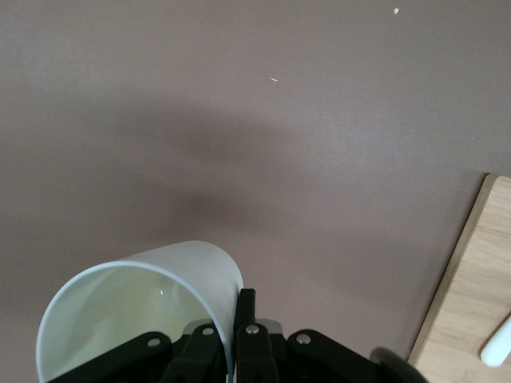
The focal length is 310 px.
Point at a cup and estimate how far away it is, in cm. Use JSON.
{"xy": [168, 287], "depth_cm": 19.8}
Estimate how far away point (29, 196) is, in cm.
33.5
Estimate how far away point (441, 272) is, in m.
0.324
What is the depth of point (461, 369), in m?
0.327
